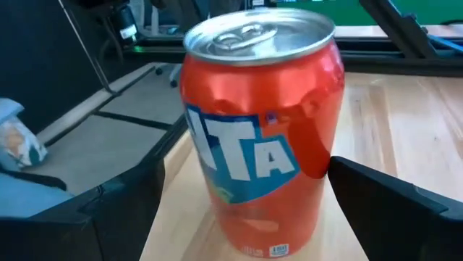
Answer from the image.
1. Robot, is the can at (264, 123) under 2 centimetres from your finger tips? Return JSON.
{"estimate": false}
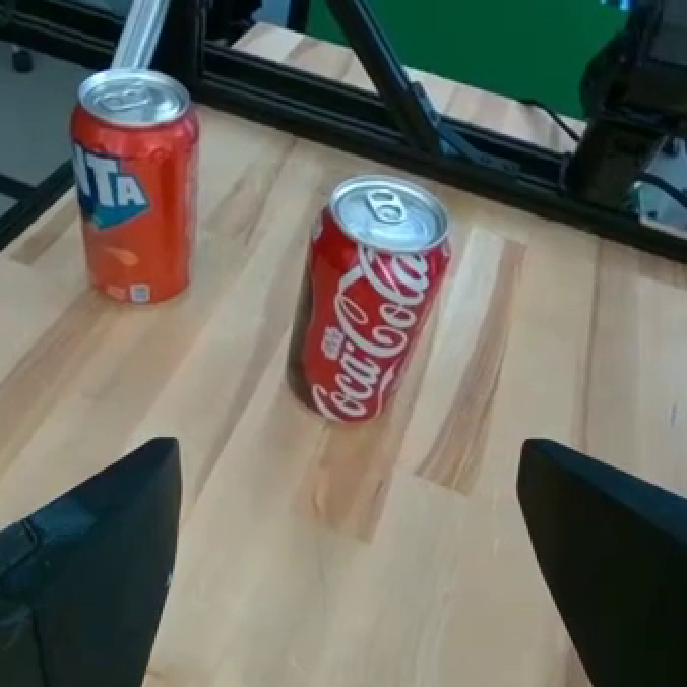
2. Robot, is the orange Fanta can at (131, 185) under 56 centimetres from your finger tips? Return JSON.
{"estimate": true}
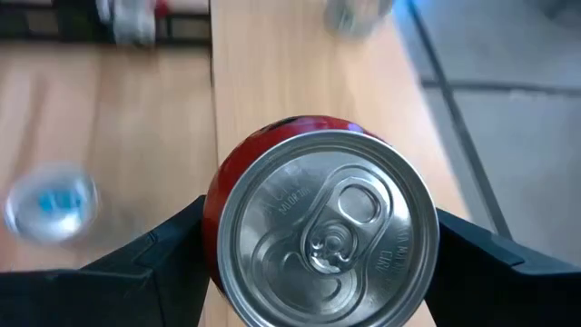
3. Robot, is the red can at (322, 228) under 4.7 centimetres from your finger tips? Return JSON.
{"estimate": true}
